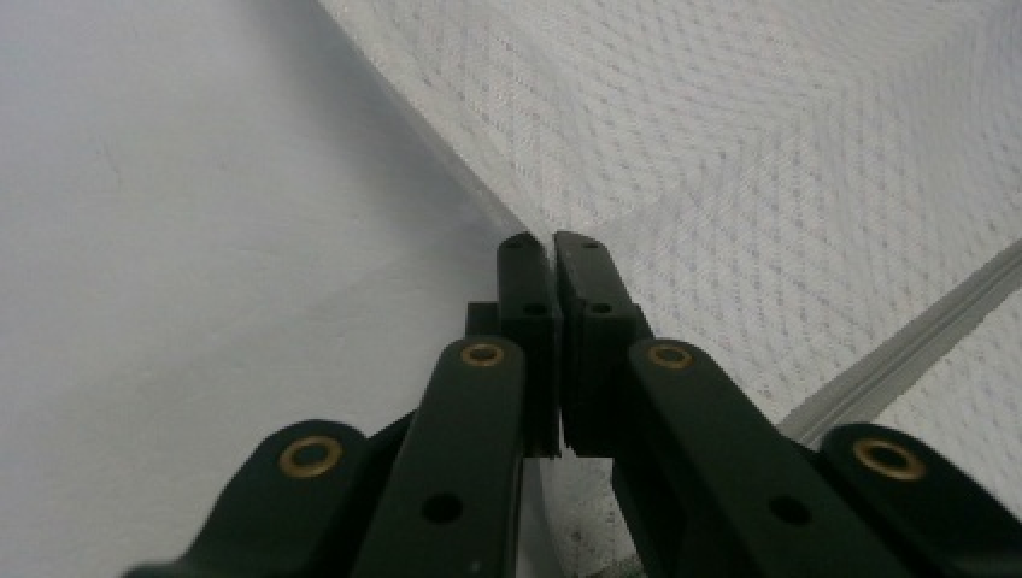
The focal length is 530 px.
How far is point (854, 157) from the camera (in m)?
0.161
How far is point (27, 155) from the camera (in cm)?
10.6
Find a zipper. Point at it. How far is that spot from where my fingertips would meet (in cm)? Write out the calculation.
Where the fingertips would meet: at (534, 266), depth ≈ 10.8 cm
Zipper: at (905, 350), depth ≈ 13.1 cm
Forward = object depth - fingertip depth = 13.1 - 10.8 = 2.3 cm
Right of the fingertips ≈ 9.4 cm
Down from the fingertips ≈ 2.0 cm
Distance = √(forward² + right² + down²) = √(2.3² + 9.4² + 2.0²) = 9.9 cm
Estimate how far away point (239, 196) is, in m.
0.112
